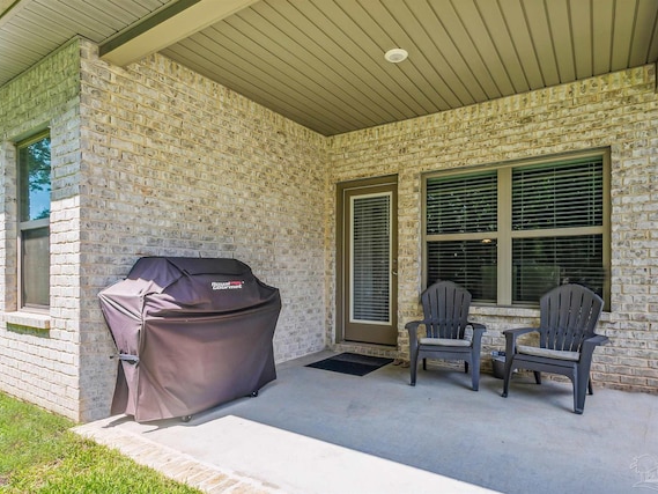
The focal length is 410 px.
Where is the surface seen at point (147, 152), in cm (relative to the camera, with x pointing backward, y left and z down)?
(-342, 152, -79)

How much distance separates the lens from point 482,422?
3.01 meters

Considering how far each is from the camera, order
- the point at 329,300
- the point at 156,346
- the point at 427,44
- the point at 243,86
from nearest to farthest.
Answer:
the point at 156,346, the point at 427,44, the point at 243,86, the point at 329,300

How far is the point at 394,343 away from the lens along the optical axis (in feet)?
16.8

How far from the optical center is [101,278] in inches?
121

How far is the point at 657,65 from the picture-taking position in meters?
3.64

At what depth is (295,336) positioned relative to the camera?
198 inches

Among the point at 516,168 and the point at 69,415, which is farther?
the point at 516,168

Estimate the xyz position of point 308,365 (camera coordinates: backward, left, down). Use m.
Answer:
(-4.71, 0.24, 1.35)

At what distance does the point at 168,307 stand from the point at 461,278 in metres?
3.25

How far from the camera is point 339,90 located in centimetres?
421

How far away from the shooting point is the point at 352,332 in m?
5.47

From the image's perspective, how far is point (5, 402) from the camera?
11.1 feet

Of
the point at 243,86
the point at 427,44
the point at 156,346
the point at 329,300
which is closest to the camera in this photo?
the point at 156,346

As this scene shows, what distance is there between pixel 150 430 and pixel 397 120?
13.6 feet

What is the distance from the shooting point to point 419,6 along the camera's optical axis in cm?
287

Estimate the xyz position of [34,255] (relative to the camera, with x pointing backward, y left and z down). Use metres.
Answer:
(-3.70, 2.67, 0.07)

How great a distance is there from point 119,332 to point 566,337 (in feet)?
12.4

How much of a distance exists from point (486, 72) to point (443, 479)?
3.41 meters

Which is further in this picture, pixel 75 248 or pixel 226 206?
pixel 226 206

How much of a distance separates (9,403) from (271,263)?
262 centimetres

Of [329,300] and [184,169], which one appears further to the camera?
[329,300]

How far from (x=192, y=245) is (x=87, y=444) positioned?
1760mm
